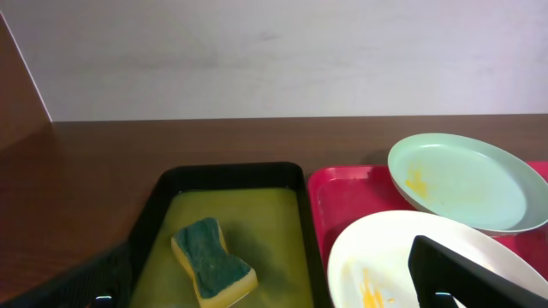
the white plate at (372, 247) forward separation from the fingertips along the gripper's axis: 15.1 centimeters
the sponge forward separation from the fingertips along the gripper's axis: 10.1 centimeters
the sponge vertical offset from gripper line, tool frame: 13.2 centimeters down
